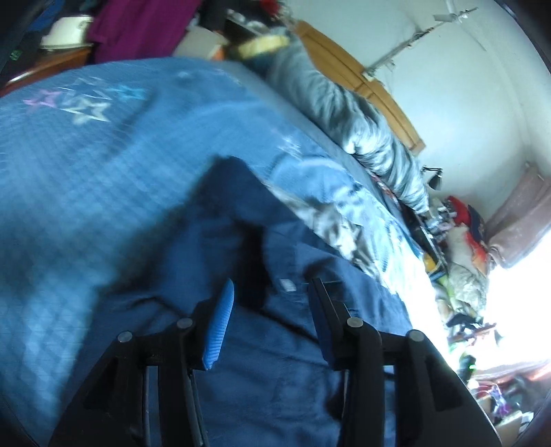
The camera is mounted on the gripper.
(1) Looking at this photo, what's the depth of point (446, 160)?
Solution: roughly 1.558 m
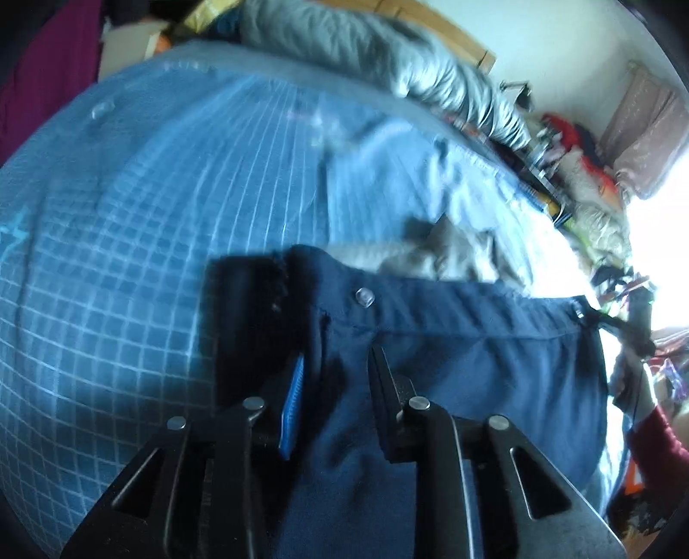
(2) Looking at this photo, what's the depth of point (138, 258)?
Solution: roughly 0.132 m
